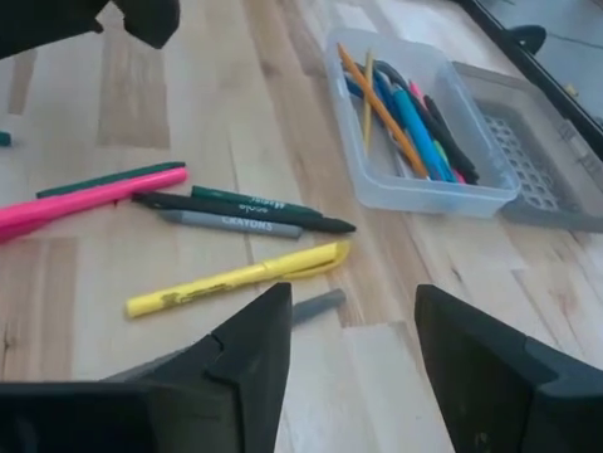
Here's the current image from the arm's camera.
| closer object to fingertips the dark green pen at [109, 180] vs the grey crayon at [228, 225] | the grey crayon |
